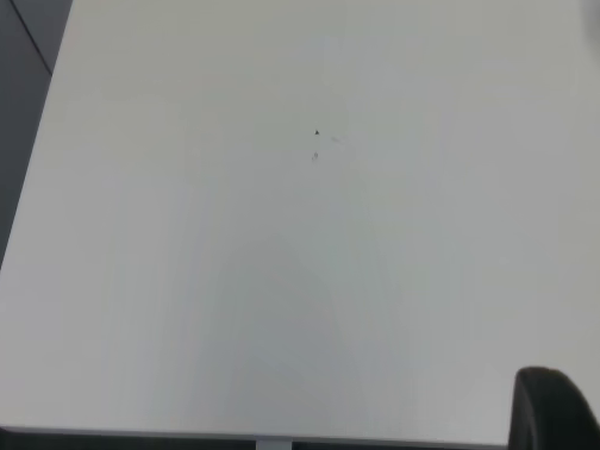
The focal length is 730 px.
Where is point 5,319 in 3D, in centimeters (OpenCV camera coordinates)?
(-20.1, 6.5, 51.2)

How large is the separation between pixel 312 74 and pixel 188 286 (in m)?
0.206

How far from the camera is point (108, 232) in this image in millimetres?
540

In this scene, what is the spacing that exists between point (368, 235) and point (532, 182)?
0.427 ft

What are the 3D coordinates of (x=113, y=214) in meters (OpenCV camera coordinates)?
(-0.137, -0.007, 0.547)

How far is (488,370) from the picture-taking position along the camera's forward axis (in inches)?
18.52

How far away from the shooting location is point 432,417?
45.9 centimetres

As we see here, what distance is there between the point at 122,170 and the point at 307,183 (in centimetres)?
14.2

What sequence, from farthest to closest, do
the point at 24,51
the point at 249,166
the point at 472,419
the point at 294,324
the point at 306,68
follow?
the point at 24,51
the point at 306,68
the point at 249,166
the point at 294,324
the point at 472,419

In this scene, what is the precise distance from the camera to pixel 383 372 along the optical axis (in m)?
0.475

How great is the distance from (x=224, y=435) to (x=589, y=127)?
355 millimetres

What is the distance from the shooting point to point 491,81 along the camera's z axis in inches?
23.07

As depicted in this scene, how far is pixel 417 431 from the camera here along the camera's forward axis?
455 millimetres

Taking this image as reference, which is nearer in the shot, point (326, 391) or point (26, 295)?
point (326, 391)

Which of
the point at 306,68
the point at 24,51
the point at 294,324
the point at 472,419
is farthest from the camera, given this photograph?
the point at 24,51

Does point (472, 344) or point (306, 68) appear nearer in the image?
point (472, 344)

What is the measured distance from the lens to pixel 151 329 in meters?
0.501

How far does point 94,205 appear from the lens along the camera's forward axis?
0.552 metres

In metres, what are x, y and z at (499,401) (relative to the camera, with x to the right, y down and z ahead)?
(0.128, 0.114, 0.460)

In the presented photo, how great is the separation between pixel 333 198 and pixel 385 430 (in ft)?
0.575

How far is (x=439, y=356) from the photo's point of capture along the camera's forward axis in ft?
1.567

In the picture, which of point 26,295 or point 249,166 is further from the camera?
point 249,166

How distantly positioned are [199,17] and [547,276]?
360mm
